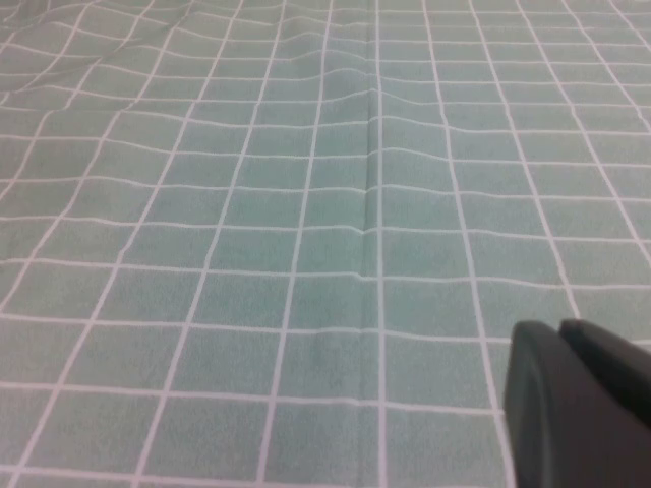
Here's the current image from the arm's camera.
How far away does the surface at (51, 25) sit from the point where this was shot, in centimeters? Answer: Roughly 58.5 centimeters.
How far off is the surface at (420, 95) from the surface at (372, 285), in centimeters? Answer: Roughly 22.1 centimeters.
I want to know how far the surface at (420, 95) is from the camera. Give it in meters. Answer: Roughly 0.483 meters.
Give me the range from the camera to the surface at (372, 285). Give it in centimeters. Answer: Roughly 32.1 centimeters.
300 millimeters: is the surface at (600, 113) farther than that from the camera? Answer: Yes.
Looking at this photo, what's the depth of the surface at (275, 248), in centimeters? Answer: Roughly 34.6 centimeters.
